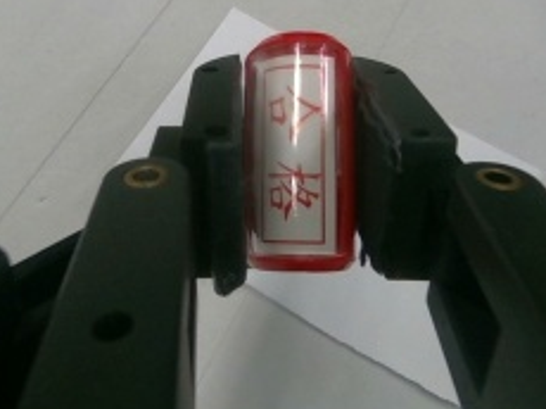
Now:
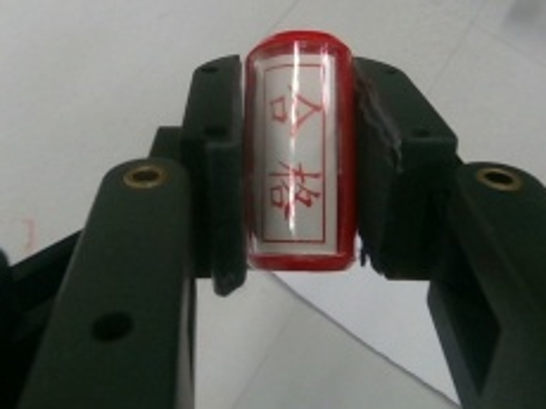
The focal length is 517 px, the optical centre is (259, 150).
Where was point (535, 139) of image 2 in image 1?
[517, 72]
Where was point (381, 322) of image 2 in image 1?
[345, 306]
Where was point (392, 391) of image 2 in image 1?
[361, 384]
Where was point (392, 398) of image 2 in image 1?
[361, 392]
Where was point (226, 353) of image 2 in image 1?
hidden
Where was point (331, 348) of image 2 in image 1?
[288, 342]
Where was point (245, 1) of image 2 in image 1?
out of view
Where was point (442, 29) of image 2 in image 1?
out of view
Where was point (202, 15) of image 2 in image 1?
out of view
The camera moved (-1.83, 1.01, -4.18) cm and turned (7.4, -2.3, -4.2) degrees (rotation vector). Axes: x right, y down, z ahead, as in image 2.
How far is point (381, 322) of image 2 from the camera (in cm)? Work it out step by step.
Same point in image 1: (345, 306)
Lens distortion: small
Corrected for the turn = (345, 306) rotated by (-7.4, 2.3, 4.2) degrees = (356, 391)
Disparity in y = 391 - 322 = 69 px
Pixels from centre = 391 - 150 = 241 px
Depth = (focal length * move down - pixels from centre * move ahead) / disparity = (517 * 1.01 - 241 * (-4.18)) / 69 = (522.17 - (-1007.38)) / 69 = 1529.55 / 69 = 22.2 cm
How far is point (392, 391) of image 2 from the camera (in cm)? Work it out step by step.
Same point in image 1: (361, 384)
Lens distortion: small
Corrected for the turn = (361, 384) rotated by (-7.4, 2.3, 4.2) degrees = (370, 481)
Disparity in y = 481 - 391 = 90 px
Pixels from centre = 481 - 150 = 331 px
Depth = (focal length * move down - pixels from centre * move ahead) / disparity = (517 * 1.01 - 331 * (-4.18)) / 90 = (522.17 - (-1383.58)) / 90 = 1905.75 / 90 = 21.2 cm
